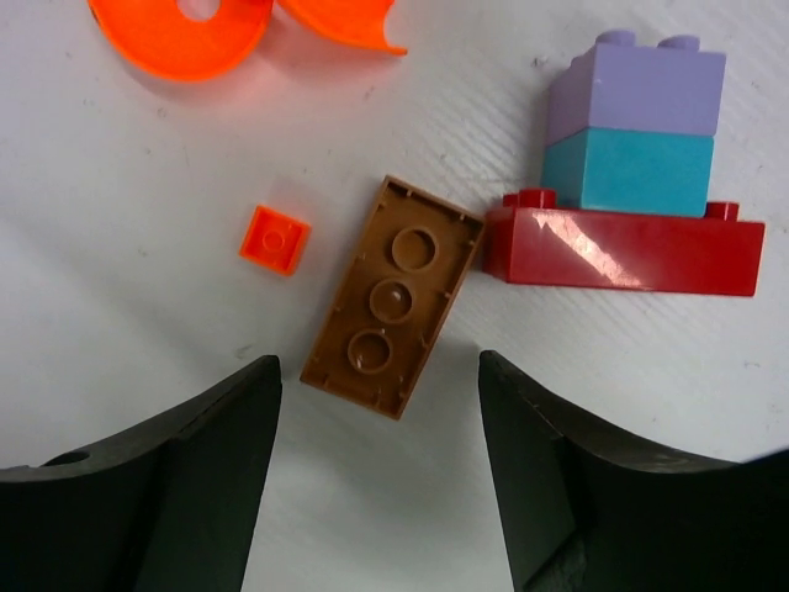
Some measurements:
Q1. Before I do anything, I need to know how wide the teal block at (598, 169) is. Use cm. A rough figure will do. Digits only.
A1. 2

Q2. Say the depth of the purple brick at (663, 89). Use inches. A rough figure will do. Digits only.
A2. 4

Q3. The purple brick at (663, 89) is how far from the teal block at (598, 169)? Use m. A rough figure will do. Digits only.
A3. 0.02

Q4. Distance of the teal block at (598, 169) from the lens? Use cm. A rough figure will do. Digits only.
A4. 12

